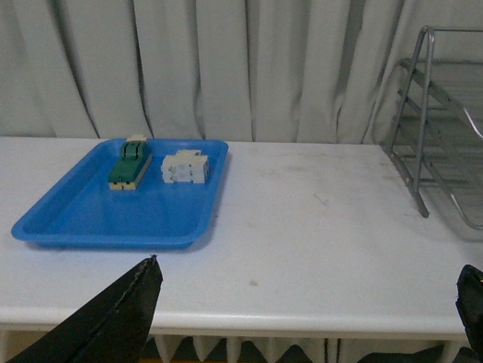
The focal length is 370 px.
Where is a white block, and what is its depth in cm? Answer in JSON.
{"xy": [184, 166], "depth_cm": 62.0}
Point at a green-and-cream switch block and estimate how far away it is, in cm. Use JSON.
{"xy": [130, 162], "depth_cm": 64.6}
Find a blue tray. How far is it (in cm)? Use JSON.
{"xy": [86, 221], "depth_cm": 54.6}
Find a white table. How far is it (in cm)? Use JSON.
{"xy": [297, 234], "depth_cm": 52.7}
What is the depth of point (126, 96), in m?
0.729
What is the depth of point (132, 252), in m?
0.487
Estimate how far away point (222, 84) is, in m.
0.710
